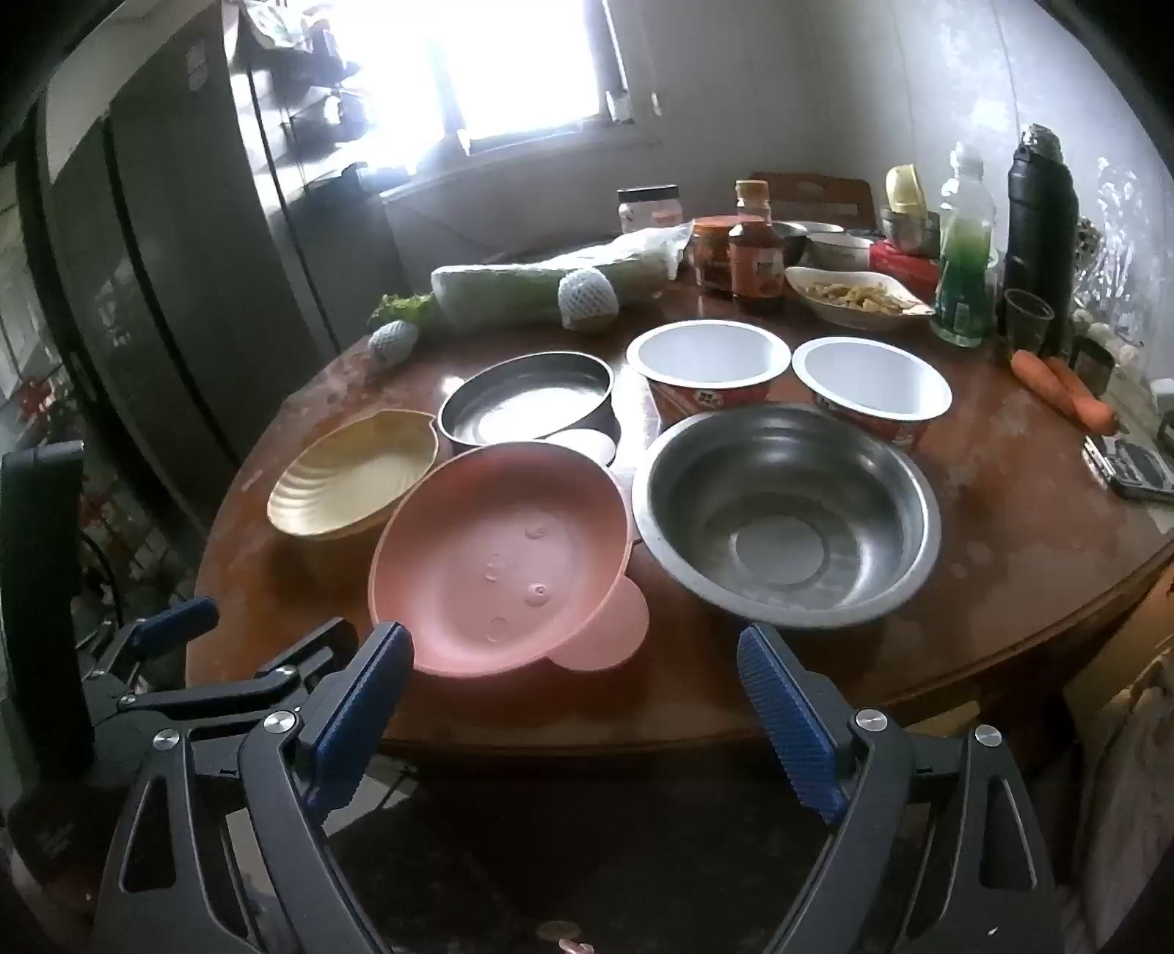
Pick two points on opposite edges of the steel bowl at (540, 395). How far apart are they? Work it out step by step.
Physical span ≈ 13.9 cm
Opposite edges: (441, 406), (610, 393)
Span in pixels = √((610 − 441)² + (406 − 393)²) = 169 px
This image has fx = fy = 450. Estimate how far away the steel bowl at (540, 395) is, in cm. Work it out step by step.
Depth = focal length × physical span / span in pixels = 450 × 13.9 / 169 = 37.0 cm
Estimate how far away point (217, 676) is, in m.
0.208
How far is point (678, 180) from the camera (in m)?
1.170
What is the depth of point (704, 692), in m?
0.172
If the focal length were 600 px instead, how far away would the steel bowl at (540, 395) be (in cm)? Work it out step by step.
Depth = focal length × physical span / span in pixels = 600 × 13.9 / 169 = 49.3 cm
